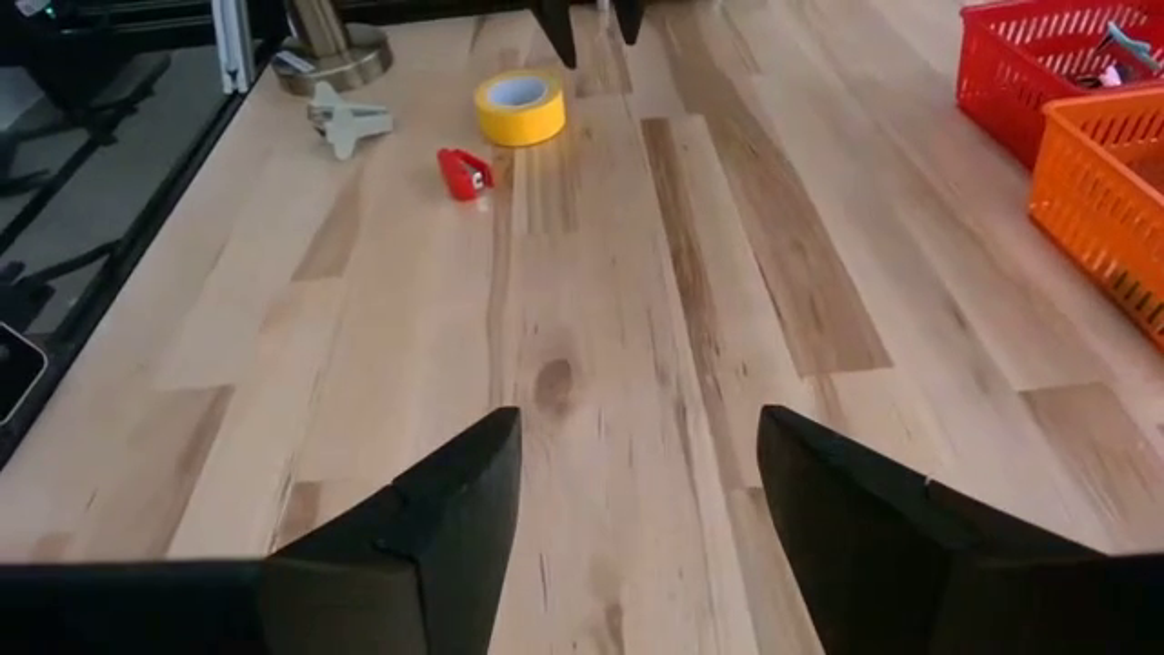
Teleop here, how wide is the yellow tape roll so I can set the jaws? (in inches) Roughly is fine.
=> roughly 2 inches
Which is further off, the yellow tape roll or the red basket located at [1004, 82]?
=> That's the yellow tape roll.
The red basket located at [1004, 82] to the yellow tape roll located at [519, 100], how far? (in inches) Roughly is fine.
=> roughly 12 inches
